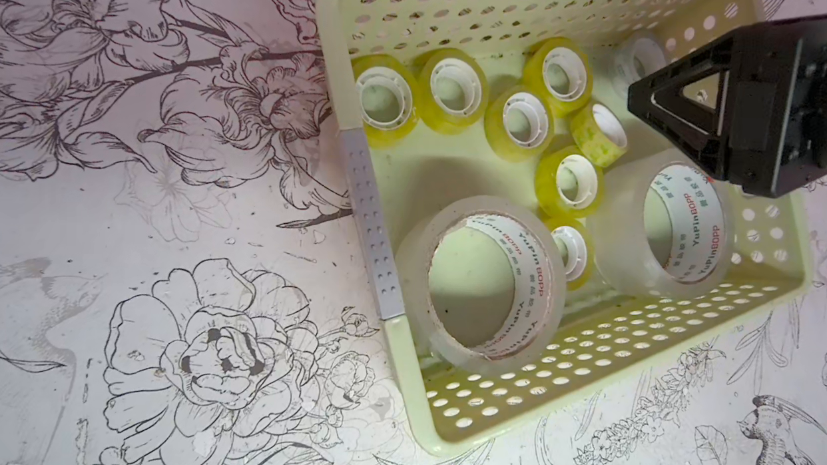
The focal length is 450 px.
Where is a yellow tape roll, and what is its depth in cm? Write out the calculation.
Location: (454, 80)
Edges: (417, 91), (488, 91)
Size in pixels = 488 - 417 = 71 px
Physical size ≈ 4.6 cm
Distance from the camera = focal length · physical size / size in pixels = 450 · 4.6 / 71 = 29.2 cm
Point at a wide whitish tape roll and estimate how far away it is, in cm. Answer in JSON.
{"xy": [485, 216], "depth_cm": 26.3}
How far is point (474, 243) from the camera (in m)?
0.300
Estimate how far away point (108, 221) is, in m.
0.229
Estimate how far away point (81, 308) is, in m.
0.223
